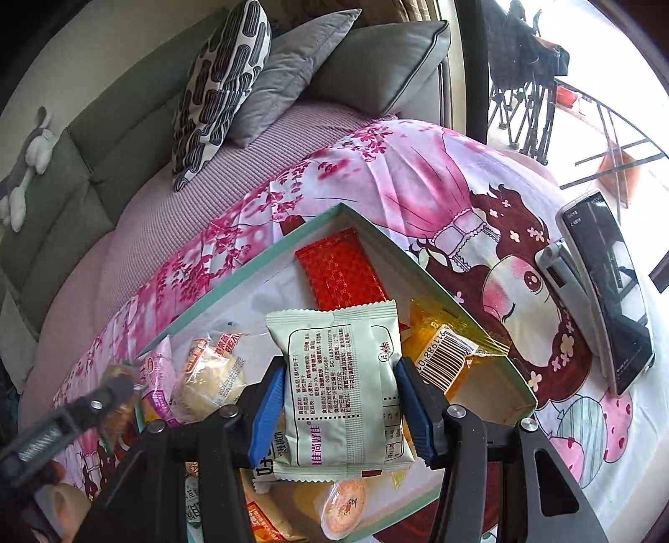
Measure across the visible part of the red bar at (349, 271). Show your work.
Physical size ≈ 5.5 cm
Opposite edges: (311, 288), (370, 262)
Size in the image = √((370 − 311)² + (288 − 262)²) = 64 px
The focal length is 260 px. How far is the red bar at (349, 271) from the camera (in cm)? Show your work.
Depth = focal length × physical size ÷ size in the image = 260 × 5.5 ÷ 64 = 22.3 cm
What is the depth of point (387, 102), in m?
0.368
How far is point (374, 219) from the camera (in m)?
0.251
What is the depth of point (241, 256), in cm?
27.7
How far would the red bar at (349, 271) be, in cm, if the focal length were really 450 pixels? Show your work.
Depth = focal length × physical size ÷ size in the image = 450 × 5.5 ÷ 64 = 38.7 cm
